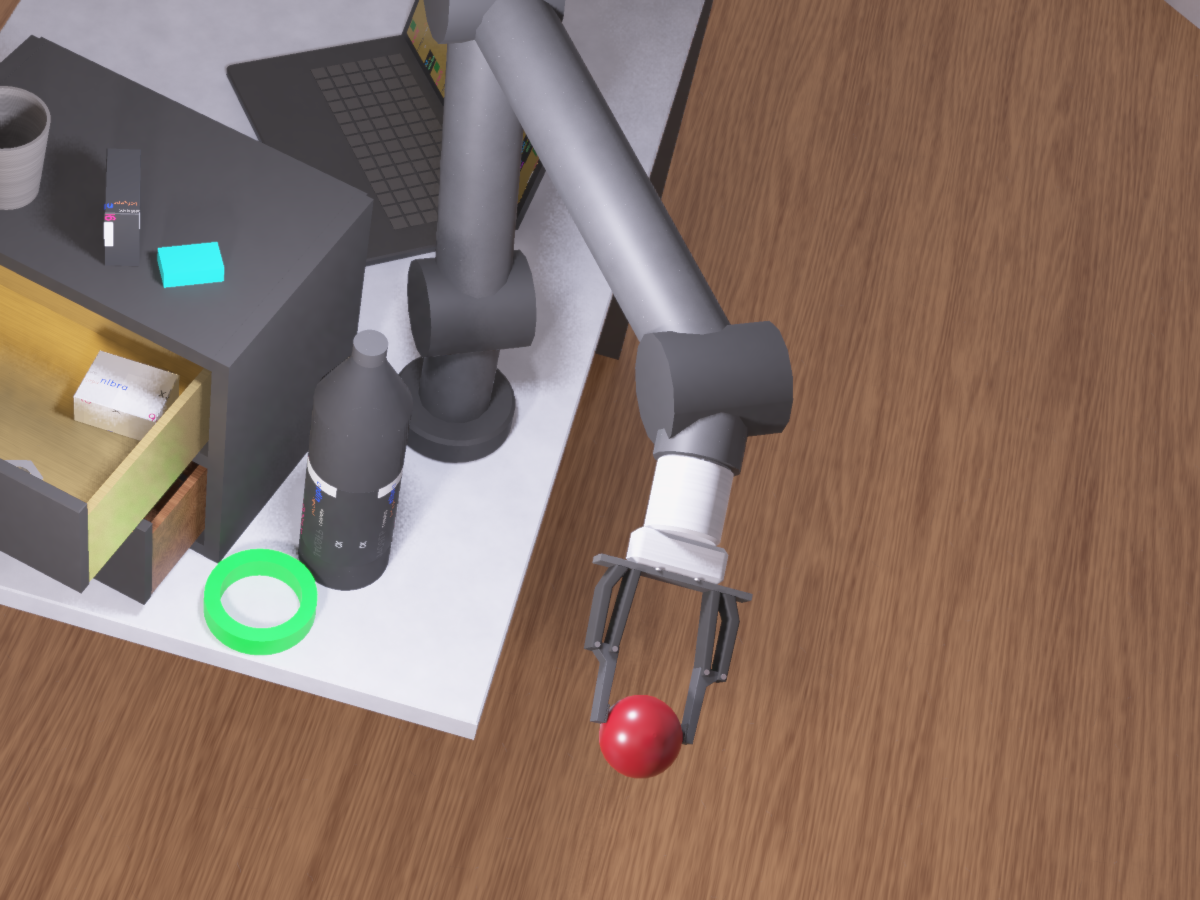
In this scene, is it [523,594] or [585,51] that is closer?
[585,51]

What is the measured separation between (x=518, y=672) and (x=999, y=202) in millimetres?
1288

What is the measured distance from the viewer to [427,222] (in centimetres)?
241.7

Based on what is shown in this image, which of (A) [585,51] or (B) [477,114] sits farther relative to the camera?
(A) [585,51]

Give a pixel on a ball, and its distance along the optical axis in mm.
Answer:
(640,736), 1733 mm

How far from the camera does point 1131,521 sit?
3.308m

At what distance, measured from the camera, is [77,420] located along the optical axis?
1989 millimetres

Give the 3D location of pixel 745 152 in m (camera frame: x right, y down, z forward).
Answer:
(0.242, -0.494, 3.674)

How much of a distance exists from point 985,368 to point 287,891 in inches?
55.36

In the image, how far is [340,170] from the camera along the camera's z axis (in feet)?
8.023

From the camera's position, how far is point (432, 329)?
2.080m

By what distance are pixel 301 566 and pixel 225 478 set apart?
0.131 meters

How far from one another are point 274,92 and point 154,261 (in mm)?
608

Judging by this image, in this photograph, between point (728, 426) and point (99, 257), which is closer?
point (728, 426)

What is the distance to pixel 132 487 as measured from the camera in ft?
6.174

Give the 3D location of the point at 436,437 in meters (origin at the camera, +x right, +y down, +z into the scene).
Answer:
(-0.163, -0.012, 2.204)

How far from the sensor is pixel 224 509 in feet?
6.722

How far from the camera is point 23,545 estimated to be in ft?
6.128
